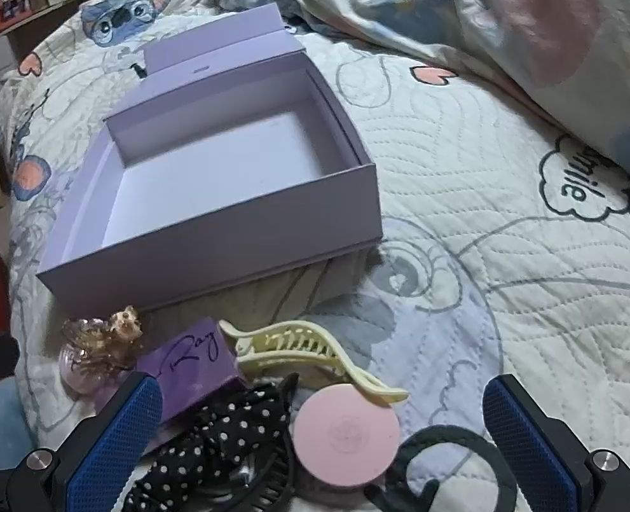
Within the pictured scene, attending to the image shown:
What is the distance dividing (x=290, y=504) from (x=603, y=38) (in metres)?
0.408

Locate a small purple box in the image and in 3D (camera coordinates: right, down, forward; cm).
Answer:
(194, 358), at (-6.3, 5.3, 19.3)

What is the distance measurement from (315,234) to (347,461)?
12.7cm

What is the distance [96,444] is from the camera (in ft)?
0.232

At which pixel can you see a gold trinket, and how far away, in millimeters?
(99, 342), 212 millimeters

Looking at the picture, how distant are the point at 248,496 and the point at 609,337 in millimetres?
225

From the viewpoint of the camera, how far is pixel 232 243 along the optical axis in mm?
221

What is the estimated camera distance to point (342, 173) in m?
0.203

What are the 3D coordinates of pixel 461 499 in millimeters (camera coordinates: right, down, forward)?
(69, 115, 150)

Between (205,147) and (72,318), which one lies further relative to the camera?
(205,147)

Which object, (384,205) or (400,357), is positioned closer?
(400,357)

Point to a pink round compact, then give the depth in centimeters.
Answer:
(347, 434), 16.6 centimeters

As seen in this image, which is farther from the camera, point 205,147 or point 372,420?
point 205,147

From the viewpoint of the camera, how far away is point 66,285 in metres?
0.215

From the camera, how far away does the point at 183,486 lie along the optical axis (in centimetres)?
14.4

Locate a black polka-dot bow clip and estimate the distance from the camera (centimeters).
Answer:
[217,453], 15.2 centimeters

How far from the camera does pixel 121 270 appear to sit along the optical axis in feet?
0.712

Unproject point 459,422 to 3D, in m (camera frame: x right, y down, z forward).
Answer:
(0.074, 0.086, 0.180)

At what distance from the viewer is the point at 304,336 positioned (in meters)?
0.203

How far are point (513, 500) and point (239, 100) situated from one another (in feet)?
1.310

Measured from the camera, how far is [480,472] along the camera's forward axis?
0.157m
